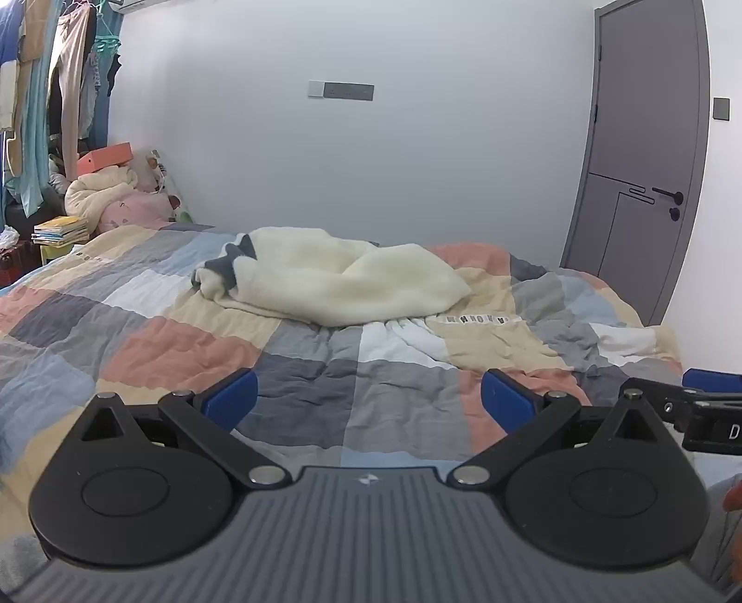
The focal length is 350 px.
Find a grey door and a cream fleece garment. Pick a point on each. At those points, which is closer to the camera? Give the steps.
Grey door: at (644, 162), depth ≈ 111.6 cm
Cream fleece garment: at (343, 278), depth ≈ 62.0 cm
Compare the depths: 62.0 < 111.6
Closer to the camera: cream fleece garment
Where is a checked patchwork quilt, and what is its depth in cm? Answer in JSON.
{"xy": [162, 343], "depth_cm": 47.2}
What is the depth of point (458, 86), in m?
1.556
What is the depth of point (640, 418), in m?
0.068
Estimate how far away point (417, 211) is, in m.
1.832
